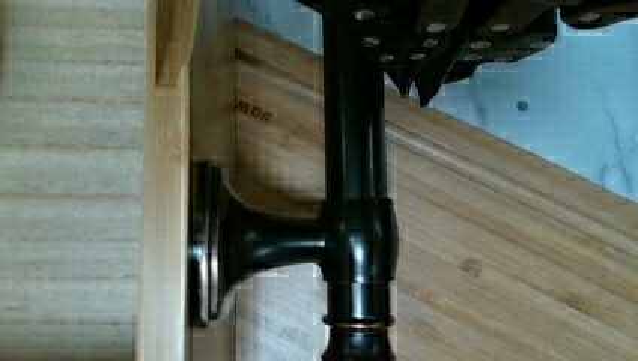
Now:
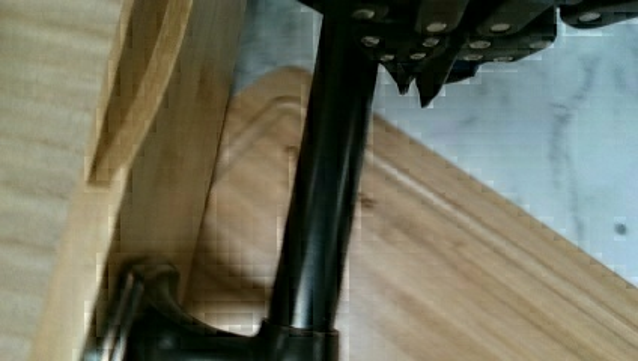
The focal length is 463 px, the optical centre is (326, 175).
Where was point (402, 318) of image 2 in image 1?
hidden
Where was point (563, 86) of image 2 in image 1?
out of view
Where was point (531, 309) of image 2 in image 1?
[437, 191]
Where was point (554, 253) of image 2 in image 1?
[453, 136]
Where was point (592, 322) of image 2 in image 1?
[496, 195]
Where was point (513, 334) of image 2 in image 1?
[422, 217]
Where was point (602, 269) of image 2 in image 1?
[501, 145]
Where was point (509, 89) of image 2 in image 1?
out of view
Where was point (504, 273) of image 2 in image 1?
[407, 162]
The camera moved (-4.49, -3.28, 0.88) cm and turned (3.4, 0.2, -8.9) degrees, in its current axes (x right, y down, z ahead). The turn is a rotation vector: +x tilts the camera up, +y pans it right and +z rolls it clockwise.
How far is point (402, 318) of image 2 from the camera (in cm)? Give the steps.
Same point in image 1: hidden, so can't triangulate
Estimated depth: about 21.1 cm
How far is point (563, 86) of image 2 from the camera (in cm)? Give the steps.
Same point in image 1: out of view, so can't triangulate
Estimated depth: about 24.7 cm
